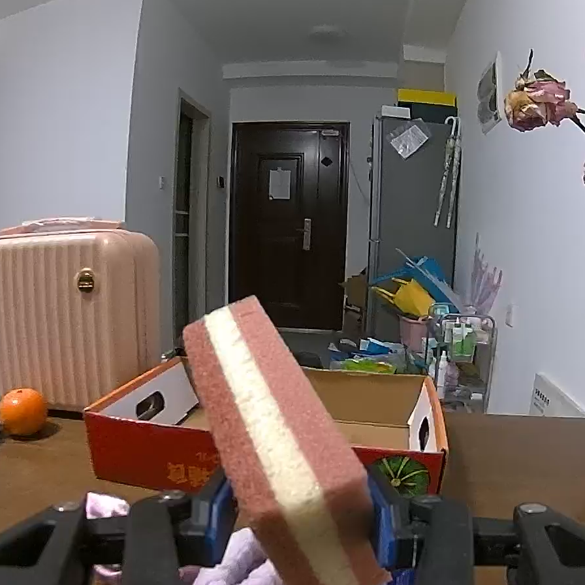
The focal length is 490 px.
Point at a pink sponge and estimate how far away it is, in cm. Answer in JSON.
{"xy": [297, 478], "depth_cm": 10.9}
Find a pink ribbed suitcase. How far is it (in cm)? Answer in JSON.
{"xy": [64, 292], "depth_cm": 54.4}
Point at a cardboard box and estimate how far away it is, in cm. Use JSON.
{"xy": [148, 431], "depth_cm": 41.6}
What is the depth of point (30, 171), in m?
2.627
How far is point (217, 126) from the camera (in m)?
4.218
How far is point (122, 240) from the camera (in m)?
0.551
